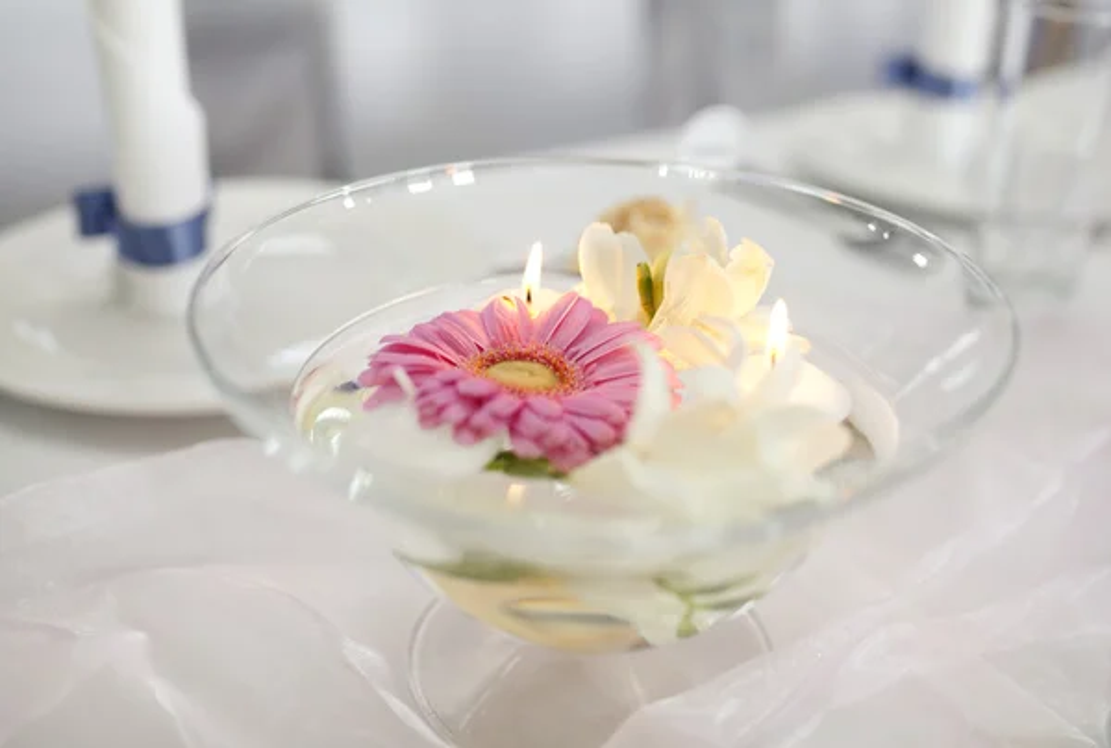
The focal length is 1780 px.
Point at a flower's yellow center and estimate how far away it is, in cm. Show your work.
Location: (526, 369)
Edges: (467, 361), (580, 376)
Apparent size = √((580 - 467)² + (376 - 361)²) = 114 px
Actual size ≈ 3.7 cm
Depth = focal length · actual size / apparent size = 1780 · 3.7 / 114 = 57.8 cm
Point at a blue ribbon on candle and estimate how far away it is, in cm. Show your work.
Location: (139, 234)
Edges: (76, 210), (202, 250)
Apparent size = √((202 - 76)² + (250 - 210)²) = 132 px
Actual size ≈ 5.7 cm
Depth = focal length · actual size / apparent size = 1780 · 5.7 / 132 = 76.9 cm
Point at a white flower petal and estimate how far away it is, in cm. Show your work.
Location: (411, 445)
Edges: (345, 432), (493, 458)
Apparent size = √((493 - 345)² + (458 - 432)²) = 150 px
Actual size ≈ 4.6 cm
Depth = focal length · actual size / apparent size = 1780 · 4.6 / 150 = 54.6 cm
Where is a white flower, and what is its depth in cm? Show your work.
Location: (723, 439)
Edges: (571, 476), (845, 413)
Apparent size = √((845 - 571)² + (476 - 413)²) = 281 px
Actual size ≈ 8.3 cm
Depth = focal length · actual size / apparent size = 1780 · 8.3 / 281 = 52.6 cm
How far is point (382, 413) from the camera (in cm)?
55.6
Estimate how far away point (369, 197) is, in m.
0.676
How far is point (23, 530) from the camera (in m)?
0.642
